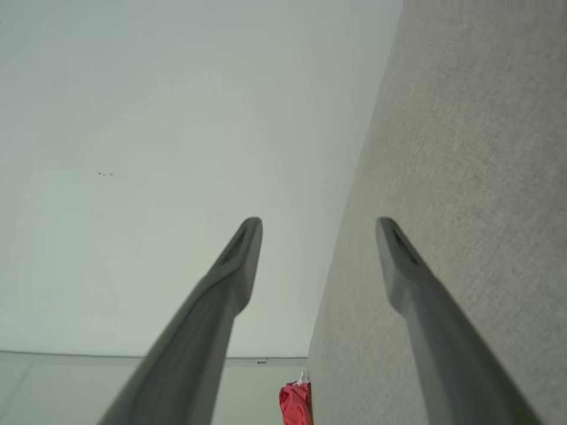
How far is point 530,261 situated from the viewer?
12.3 centimetres

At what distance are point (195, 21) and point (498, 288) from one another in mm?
596

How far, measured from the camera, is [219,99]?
0.585 m

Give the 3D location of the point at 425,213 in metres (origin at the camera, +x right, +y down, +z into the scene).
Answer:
(0.109, 0.001, 0.209)

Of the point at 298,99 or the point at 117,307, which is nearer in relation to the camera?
the point at 298,99

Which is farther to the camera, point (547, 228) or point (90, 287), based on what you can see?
point (90, 287)

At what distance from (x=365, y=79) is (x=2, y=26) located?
67.2cm

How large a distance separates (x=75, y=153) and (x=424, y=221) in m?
0.731

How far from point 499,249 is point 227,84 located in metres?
0.554

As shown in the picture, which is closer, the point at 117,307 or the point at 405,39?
the point at 405,39

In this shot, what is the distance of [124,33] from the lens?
20.92 inches

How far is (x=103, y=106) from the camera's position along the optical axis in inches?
23.83

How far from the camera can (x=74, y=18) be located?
20.55 inches

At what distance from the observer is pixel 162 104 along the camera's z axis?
597mm

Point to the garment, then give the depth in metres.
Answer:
(293,404), 0.573 metres

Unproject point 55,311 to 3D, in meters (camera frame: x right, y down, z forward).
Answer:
(-0.692, 0.301, 0.923)

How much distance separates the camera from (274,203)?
2.354ft

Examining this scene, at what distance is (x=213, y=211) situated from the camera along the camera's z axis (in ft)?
2.415
